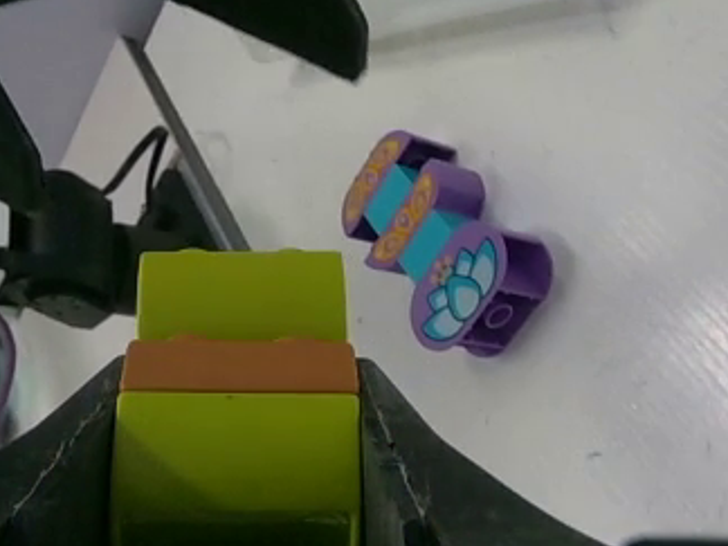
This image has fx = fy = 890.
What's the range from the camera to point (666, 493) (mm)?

roughly 340 millimetres

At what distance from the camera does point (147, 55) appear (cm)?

roughly 75.8 centimetres

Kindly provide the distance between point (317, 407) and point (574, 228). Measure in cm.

roughly 29.3 centimetres

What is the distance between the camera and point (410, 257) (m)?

roughly 0.419 metres

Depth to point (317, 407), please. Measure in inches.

roughly 4.5 inches

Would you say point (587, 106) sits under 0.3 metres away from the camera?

no

